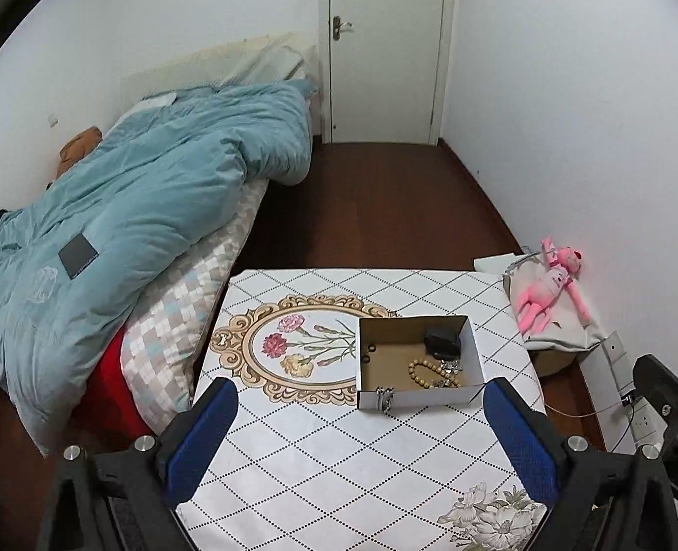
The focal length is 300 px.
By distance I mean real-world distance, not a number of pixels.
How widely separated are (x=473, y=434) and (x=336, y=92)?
2266 millimetres

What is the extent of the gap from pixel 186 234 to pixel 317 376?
391 mm

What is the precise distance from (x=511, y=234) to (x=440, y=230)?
362 mm

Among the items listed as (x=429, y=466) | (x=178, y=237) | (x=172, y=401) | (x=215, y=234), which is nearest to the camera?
(x=429, y=466)

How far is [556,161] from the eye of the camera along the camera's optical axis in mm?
856

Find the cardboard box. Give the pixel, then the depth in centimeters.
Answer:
(418,390), 35.9 centimeters

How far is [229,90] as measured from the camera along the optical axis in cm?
146.5

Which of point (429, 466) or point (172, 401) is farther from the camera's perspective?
point (172, 401)

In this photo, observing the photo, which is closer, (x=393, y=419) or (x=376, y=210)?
(x=393, y=419)

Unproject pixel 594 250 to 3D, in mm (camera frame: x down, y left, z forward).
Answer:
(-94, -813, 706)

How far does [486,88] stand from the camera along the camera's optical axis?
1303mm

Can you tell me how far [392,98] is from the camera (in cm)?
197.5

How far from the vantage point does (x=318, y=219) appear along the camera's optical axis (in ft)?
4.917

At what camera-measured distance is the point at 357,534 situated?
280 millimetres

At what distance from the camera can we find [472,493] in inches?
11.97

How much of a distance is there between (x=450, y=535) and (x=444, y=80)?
8.153ft

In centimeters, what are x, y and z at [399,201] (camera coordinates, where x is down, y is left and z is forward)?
(-41.4, -33.0, 161.3)

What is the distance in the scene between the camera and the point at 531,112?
0.949m
